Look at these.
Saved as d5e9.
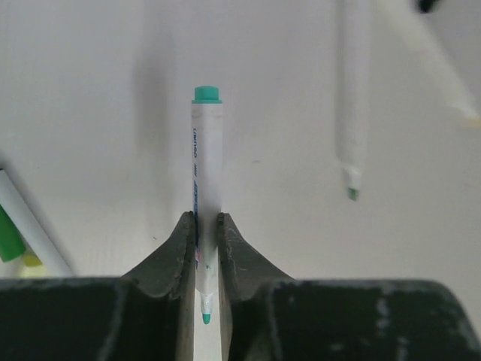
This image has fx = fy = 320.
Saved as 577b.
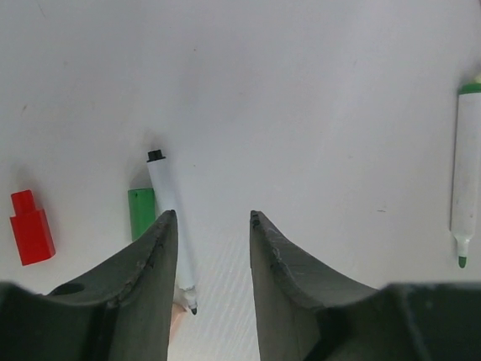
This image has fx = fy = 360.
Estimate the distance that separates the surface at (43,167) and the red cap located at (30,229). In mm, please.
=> about 31 mm
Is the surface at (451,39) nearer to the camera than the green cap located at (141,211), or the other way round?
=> the green cap located at (141,211)
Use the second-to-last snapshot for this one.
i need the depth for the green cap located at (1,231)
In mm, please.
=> about 153 mm
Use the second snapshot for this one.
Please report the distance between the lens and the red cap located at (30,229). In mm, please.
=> about 159 mm
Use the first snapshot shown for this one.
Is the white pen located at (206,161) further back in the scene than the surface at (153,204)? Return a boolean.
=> false
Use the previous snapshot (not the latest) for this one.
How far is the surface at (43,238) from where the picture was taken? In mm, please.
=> about 160 mm
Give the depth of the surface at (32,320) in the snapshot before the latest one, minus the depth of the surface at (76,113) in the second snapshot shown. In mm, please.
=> -142 mm
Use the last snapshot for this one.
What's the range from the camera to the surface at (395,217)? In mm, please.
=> about 221 mm
